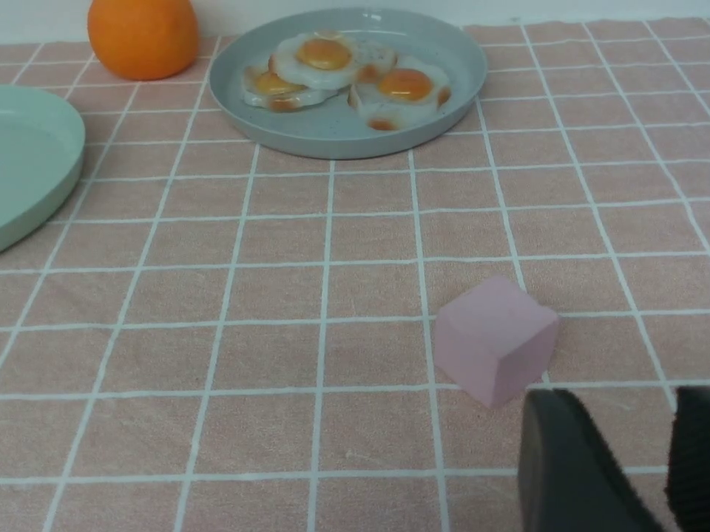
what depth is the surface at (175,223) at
Roughly 37.3 cm
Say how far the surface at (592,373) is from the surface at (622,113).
Roughly 22.1 cm
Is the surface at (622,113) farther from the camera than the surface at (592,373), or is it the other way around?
The surface at (622,113)
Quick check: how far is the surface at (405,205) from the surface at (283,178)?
Roughly 7.7 cm
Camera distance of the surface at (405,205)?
Roughly 37.6 cm
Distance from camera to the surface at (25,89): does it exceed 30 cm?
Yes
